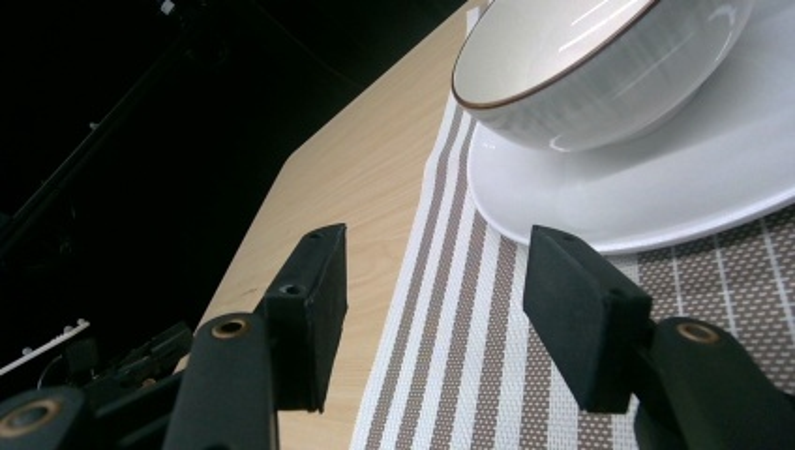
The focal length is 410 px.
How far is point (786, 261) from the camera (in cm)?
11.9
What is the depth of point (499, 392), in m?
0.168
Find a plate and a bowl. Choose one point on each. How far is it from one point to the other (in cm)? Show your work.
Plate: pixel (644, 194), depth: about 16.0 cm
Bowl: pixel (578, 70), depth: about 12.6 cm
Offset in the image plane: about 5.4 cm
Depth offset = 16.0 - 12.6 = 3.4 cm
Distance = sqrt(offset in the image plane^2 + depth offset^2) = sqrt(5.4^2 + 3.4^2) = 6.4 cm
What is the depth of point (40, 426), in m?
0.051
